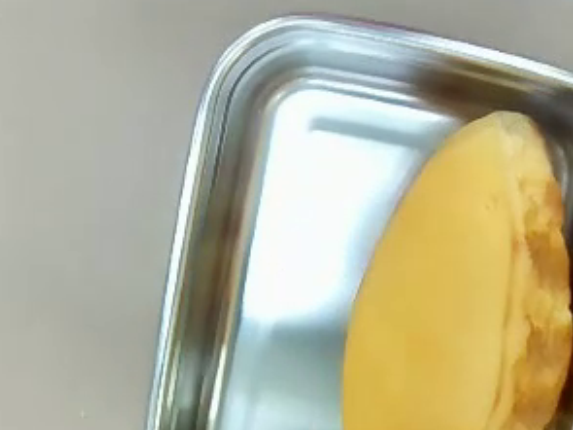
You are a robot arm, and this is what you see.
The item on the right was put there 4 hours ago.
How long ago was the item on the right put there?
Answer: 4 hours ago
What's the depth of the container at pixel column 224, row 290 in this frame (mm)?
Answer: approx. 241 mm
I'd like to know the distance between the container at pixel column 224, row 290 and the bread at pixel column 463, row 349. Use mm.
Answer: approx. 89 mm
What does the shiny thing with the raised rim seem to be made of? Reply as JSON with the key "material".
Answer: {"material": "metal"}
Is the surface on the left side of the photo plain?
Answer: Yes, it is plain, with no pattern on it.
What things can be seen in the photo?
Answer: A tray with a yellow-orange, bread-like item in it, resting on a greyish surface.
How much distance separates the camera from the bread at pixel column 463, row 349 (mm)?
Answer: approx. 189 mm
